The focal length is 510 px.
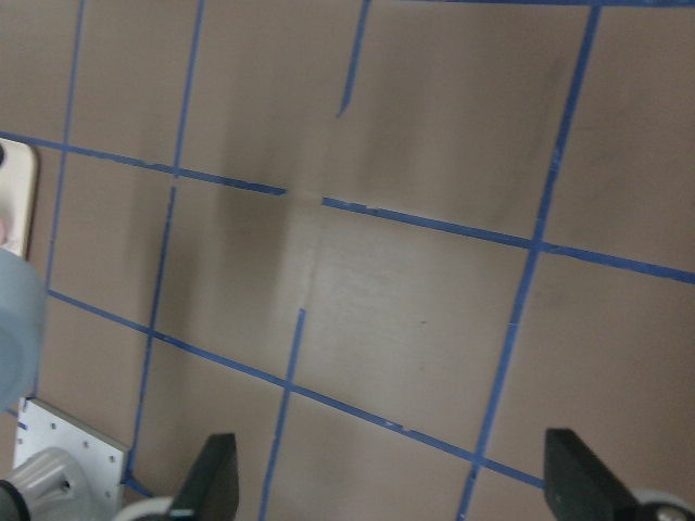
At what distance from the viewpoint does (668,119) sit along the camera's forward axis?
456mm

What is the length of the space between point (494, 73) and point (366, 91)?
0.143m

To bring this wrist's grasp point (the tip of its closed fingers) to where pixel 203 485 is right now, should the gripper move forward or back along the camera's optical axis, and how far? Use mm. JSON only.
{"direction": "back", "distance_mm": 43}

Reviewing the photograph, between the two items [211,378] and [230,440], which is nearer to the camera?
[230,440]

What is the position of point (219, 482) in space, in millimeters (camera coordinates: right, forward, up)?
(-33, 128, -56)

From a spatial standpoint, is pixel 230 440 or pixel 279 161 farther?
pixel 279 161

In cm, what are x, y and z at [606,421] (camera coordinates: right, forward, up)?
(25.1, 49.2, -15.8)

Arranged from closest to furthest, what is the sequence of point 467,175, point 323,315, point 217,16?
point 467,175 < point 323,315 < point 217,16

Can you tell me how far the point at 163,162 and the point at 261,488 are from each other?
47.0 centimetres

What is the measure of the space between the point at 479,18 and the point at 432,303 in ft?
0.994

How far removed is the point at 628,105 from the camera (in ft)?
1.540

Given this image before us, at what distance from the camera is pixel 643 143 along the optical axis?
1.529 feet

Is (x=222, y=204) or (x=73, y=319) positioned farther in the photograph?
(x=73, y=319)

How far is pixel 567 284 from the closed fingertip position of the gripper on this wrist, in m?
0.398

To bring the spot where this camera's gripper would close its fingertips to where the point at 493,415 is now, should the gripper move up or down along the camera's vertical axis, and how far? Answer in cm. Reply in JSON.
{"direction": "down", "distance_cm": 10.7}

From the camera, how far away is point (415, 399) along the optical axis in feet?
1.888

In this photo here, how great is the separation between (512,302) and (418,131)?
20.9 cm

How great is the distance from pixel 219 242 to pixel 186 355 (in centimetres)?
17.3

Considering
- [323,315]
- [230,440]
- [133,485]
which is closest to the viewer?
[230,440]

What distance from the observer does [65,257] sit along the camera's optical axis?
32.17 inches

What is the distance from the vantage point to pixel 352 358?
0.606 meters

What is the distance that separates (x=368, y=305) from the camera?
0.593 m

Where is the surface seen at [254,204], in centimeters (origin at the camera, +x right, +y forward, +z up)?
(-12.3, 65.4, 7.2)

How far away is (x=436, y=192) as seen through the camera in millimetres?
552

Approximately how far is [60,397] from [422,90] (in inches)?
29.78

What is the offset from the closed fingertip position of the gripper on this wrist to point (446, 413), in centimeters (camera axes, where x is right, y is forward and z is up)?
(9.6, 40.0, -11.2)

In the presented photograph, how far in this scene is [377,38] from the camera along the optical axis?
57.1 centimetres
